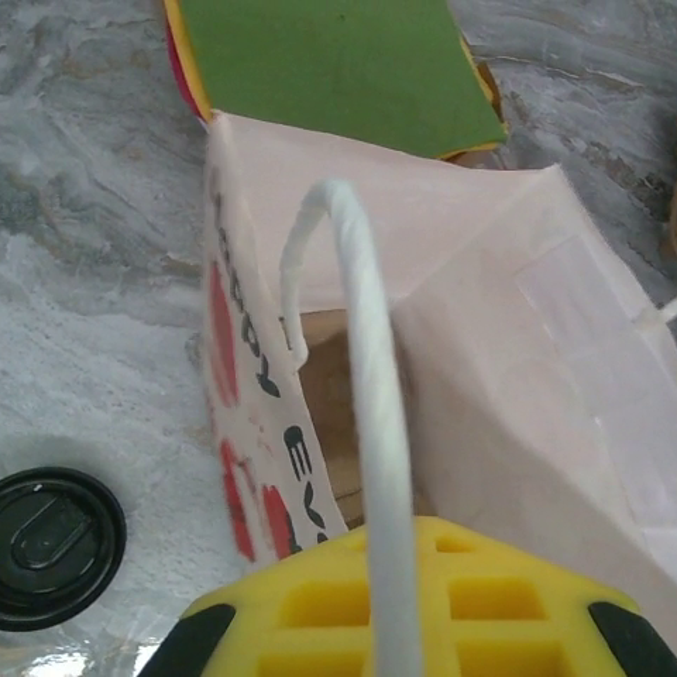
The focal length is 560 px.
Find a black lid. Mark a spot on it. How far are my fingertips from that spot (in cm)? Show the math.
Where the fingertips would meet: pixel (408, 547), depth ≈ 9.3 cm
Black lid: pixel (34, 549), depth ≈ 32.8 cm
Forward = object depth - fingertip depth = 32.8 - 9.3 = 23.5 cm
Right of the fingertips ≈ -22.1 cm
Down from the fingertips ≈ 9.1 cm
Distance = √(forward² + right² + down²) = √(23.5² + (-22.1)² + 9.1²) = 33.5 cm
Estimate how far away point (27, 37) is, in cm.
37.6
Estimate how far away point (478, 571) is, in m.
0.070
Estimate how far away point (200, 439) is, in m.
0.381
